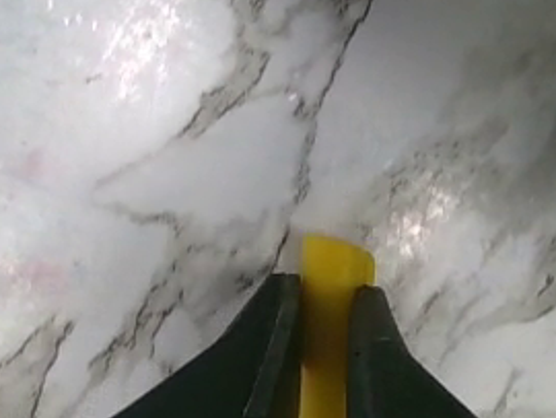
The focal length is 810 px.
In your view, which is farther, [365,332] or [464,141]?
[464,141]

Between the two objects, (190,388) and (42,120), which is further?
(42,120)

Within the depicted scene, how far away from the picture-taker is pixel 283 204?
0.15m

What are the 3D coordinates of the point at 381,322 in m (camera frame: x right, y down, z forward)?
(0.016, 0.017, 0.119)

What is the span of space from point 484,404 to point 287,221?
2.21 inches

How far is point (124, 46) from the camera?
0.15 m

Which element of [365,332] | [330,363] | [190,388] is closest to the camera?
[190,388]

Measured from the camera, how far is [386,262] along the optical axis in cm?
15.8

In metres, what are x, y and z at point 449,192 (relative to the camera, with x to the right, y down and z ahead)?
(0.034, -0.003, 0.158)

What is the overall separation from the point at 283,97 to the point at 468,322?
0.191 feet

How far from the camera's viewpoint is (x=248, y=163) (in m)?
0.15

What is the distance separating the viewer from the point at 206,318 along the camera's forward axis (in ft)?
0.51

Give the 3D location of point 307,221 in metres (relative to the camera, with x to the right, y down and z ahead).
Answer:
(0.006, 0.002, 0.155)

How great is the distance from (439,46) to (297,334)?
6.7 centimetres

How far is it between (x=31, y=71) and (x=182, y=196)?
3.4 cm

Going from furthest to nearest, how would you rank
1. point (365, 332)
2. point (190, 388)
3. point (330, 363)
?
1. point (330, 363)
2. point (365, 332)
3. point (190, 388)

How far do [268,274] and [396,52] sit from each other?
49 mm

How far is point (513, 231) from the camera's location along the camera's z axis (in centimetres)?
16.0

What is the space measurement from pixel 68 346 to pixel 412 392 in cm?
8.0

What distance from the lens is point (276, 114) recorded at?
0.501 feet

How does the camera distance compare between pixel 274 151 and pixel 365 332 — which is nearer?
pixel 365 332

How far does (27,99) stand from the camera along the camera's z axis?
0.15m

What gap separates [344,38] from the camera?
15.3 cm
